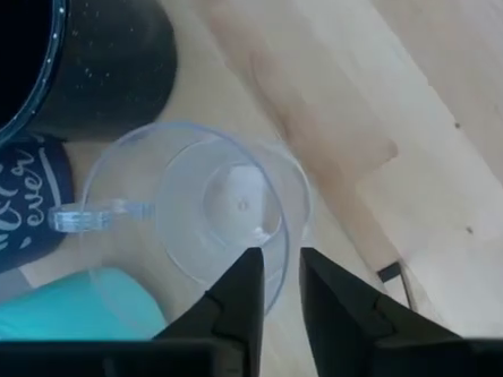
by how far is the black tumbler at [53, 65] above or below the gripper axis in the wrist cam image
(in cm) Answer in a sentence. To bring the jaws onto the black tumbler at [53, 65] vertically in the wrist view, the gripper should travel 5.7cm up.
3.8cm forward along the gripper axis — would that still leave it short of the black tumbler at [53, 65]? no
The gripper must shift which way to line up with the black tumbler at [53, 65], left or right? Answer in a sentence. To center on the black tumbler at [53, 65], the arm must translate left.
